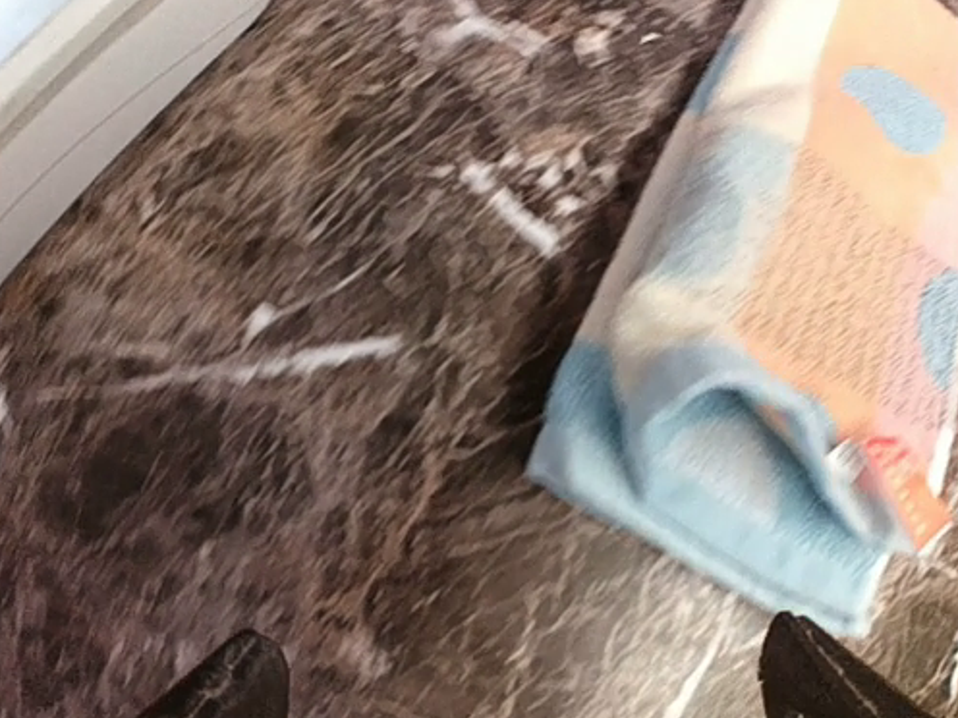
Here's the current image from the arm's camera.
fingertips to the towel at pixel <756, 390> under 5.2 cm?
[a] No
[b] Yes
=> a
